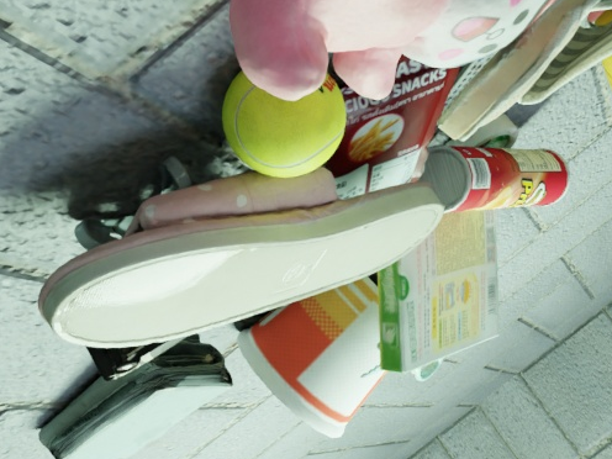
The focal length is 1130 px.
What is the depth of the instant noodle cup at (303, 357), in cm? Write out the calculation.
Opposite edges: (338, 287), (338, 437)
Actual span across the view ≈ 13.0 cm
Apparent span = 437 − 287 = 150 px
Depth = focal length × actual span / apparent span = 1130 × 13.0 / 150 = 97.9 cm
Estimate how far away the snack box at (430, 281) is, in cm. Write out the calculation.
Opposite edges: (446, 214), (445, 358)
Actual span across the view ≈ 11.8 cm
Apparent span = √((446 − 445)² + (358 − 214)²) = 144 px
Depth = focal length × actual span / apparent span = 1130 × 11.8 / 144 = 92.6 cm
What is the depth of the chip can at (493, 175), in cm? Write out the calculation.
Opposite edges: (419, 179), (568, 179)
Actual span across the view ≈ 12.1 cm
Apparent span = 568 − 419 = 149 px
Depth = focal length × actual span / apparent span = 1130 × 12.1 / 149 = 91.8 cm
